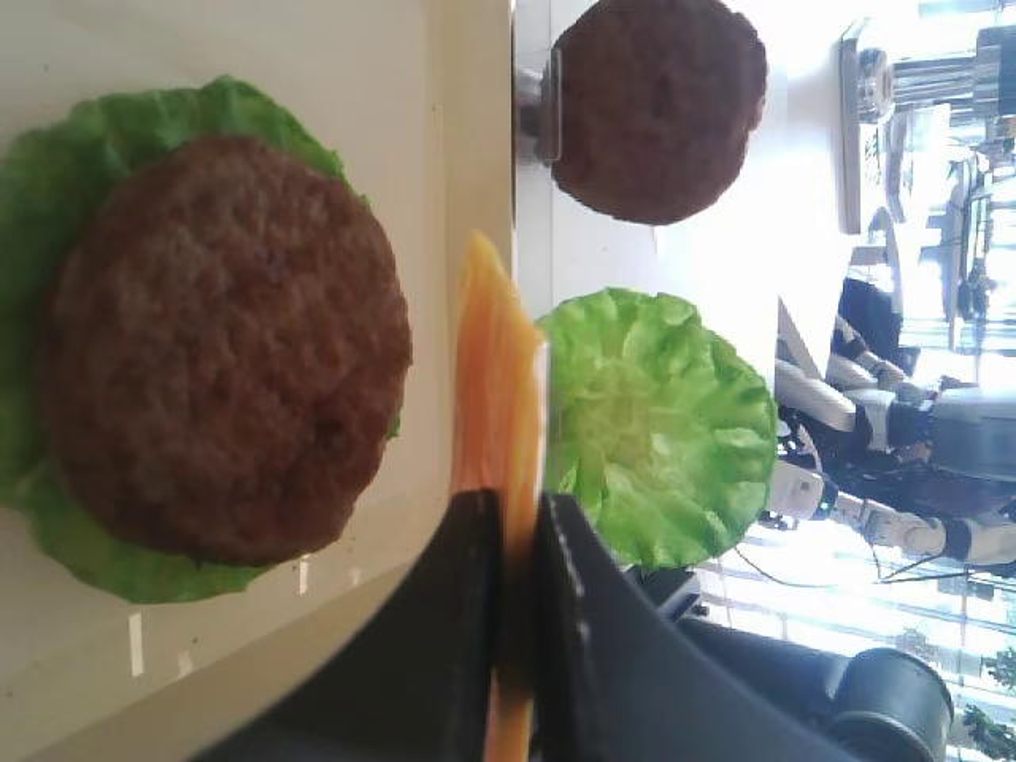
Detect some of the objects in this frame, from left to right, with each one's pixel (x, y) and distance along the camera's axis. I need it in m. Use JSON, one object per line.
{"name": "green lettuce leaf", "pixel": [54, 180], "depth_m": 0.149}
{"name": "brown burger patty", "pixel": [224, 353], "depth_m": 0.159}
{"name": "brown burger patty", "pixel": [661, 100], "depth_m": 0.295}
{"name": "green lettuce leaf", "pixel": [662, 434], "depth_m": 0.320}
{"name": "black cylinder", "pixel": [891, 707], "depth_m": 0.416}

